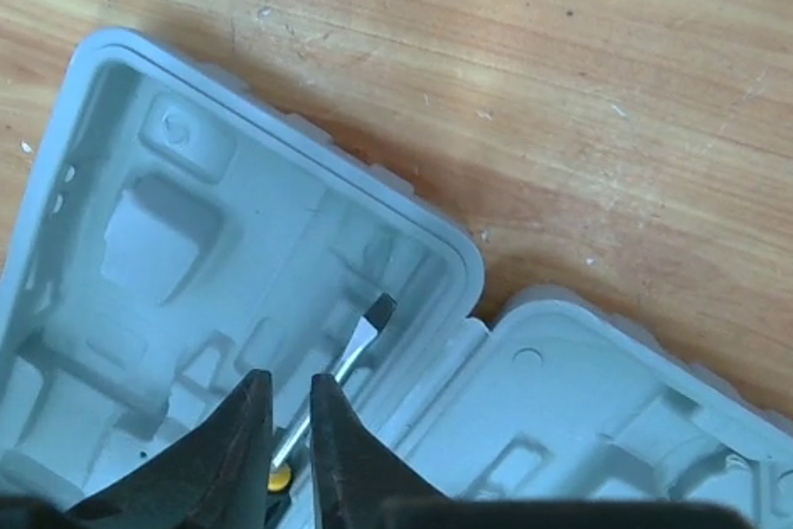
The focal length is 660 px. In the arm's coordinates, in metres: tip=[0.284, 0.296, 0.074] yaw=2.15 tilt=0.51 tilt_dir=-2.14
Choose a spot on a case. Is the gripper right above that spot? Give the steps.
Case: pixel (201, 241)
Where the gripper would land: (336, 299)
Gap right in the image ≈ -0.038 m
Gap up in the image ≈ 0.019 m
Image right, in the arm's axes = (cos(yaw), sin(yaw)) = (cos(2.15), sin(2.15)) = (-0.547, 0.837)
Image up, in the arm's axes = (-sin(yaw), cos(yaw)) = (-0.837, -0.547)
Move = gap right · image right + gap up · image up = -0.038 · (-0.547, 0.837) + 0.019 · (-0.837, -0.547) = (0.005, -0.042) m
Target = tip + move = (0.284, 0.296) + (0.005, -0.042) = (0.289, 0.254) m
Distance to move = √(0.005² + (-0.042)²) = 0.042 m
Lined up (within 0.02 m)? 0.042 ≥ 0.02, so no
